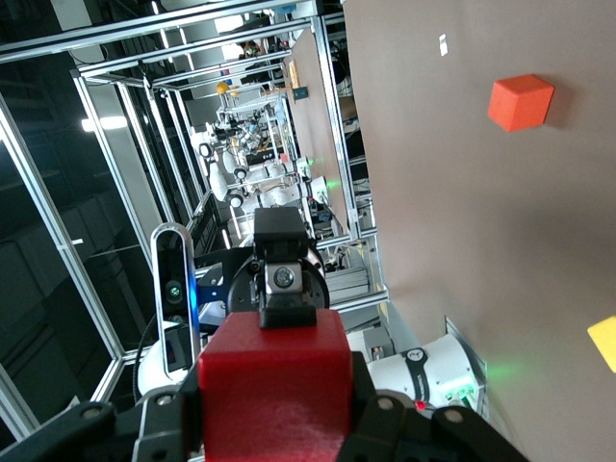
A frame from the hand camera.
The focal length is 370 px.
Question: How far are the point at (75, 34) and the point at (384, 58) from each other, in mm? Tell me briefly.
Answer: Somewhere around 993 millimeters.

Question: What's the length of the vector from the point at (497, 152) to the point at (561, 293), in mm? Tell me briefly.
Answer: About 232 millimeters, straight-line.

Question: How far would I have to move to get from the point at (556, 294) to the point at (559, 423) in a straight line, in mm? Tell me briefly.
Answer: Roughly 235 millimeters in a straight line.

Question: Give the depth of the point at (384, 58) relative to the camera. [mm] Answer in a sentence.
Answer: I'd estimate 989 millimeters.

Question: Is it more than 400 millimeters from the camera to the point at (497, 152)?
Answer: yep

